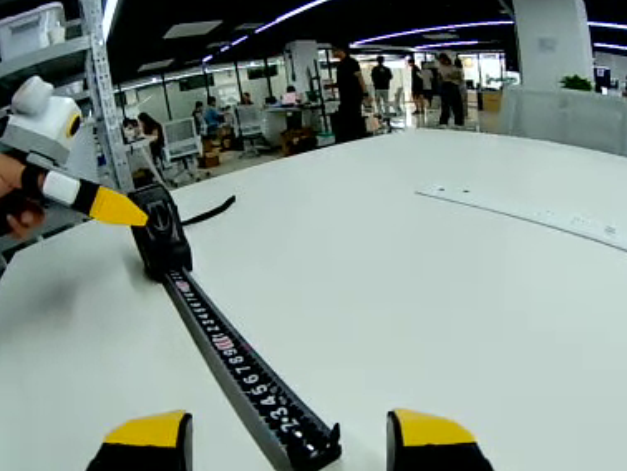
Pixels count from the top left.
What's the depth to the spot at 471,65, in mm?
4906 millimetres

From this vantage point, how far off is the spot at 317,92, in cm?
490.5 centimetres

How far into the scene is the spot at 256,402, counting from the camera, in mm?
150 millimetres

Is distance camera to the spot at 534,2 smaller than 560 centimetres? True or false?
true

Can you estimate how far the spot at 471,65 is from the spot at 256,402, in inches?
243.2 inches

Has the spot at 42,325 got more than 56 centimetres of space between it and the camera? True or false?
false

